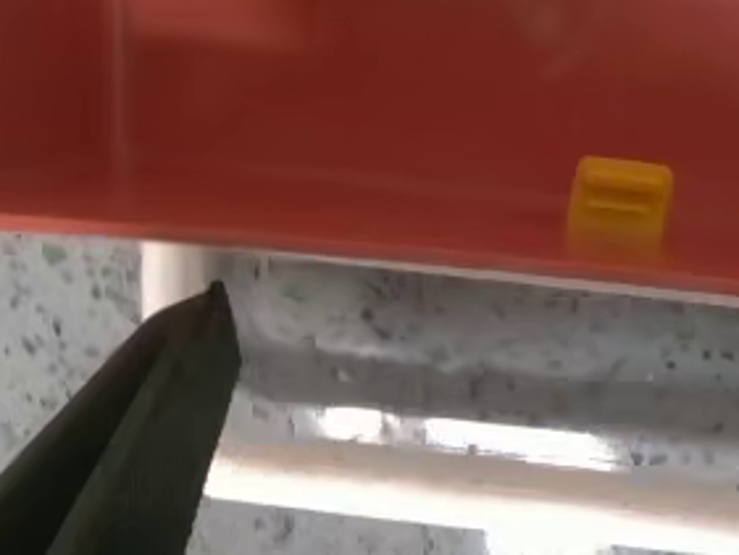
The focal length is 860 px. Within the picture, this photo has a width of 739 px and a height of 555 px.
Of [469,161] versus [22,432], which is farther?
[22,432]

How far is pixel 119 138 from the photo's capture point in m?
0.173

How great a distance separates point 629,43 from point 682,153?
0.023 metres

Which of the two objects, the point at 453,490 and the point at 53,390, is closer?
the point at 453,490

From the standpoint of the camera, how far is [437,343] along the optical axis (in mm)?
178

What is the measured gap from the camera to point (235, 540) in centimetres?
19.2

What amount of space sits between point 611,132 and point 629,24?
0.020 m

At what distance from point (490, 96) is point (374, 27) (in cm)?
2.6

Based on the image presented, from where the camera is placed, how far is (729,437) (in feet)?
0.565

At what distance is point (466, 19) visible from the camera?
6.55 inches

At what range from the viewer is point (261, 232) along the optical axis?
0.120 m

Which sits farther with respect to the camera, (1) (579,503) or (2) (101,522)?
(1) (579,503)

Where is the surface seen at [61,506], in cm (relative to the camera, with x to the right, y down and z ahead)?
(-3.1, 2.3, 8.9)

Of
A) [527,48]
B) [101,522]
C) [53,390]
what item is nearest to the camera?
[101,522]

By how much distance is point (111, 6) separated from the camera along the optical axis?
0.172 m

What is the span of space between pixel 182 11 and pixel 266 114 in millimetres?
24

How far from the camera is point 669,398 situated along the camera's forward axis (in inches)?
6.80

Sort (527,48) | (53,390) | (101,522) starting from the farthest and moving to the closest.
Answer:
1. (53,390)
2. (527,48)
3. (101,522)

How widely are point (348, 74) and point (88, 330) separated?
76 millimetres

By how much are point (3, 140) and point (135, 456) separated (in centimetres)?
7.3

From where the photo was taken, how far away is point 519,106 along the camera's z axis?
166 millimetres

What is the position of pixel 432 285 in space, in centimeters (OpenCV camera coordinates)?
(1.3, 0.2, 17.6)

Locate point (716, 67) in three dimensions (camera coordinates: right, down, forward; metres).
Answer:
(0.066, -0.040, 0.159)
